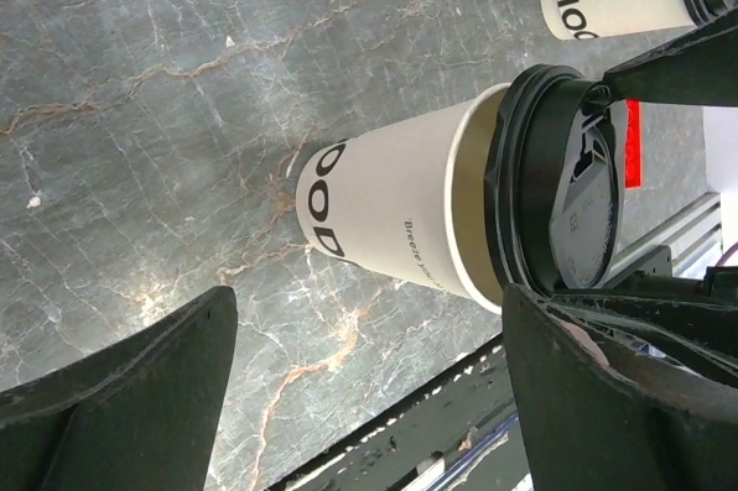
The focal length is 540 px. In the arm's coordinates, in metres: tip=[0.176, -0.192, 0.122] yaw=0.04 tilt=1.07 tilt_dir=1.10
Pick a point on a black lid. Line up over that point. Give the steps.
Black lid: pixel (556, 149)
Where the gripper would land: (196, 274)
Error right in the image ≈ 0.054 m
Error up in the image ≈ 0.043 m
Image right, in the arm's axes = (cos(yaw), sin(yaw)) = (cos(0.04), sin(0.04)) = (0.999, 0.040)
Image up, in the arm's axes = (-sin(yaw), cos(yaw)) = (-0.040, 0.999)
Move = error right * image right + error up * image up = 0.054 * (0.999, 0.040) + 0.043 * (-0.040, 0.999) = (0.052, 0.045) m
New position = tip + move = (0.176, -0.192) + (0.052, 0.045) = (0.228, -0.147) m
Distance to move = sqrt(0.052^2 + 0.045^2) = 0.069 m
Lined up to begin with (within 0.02 m)? 0.069 >= 0.02, so no
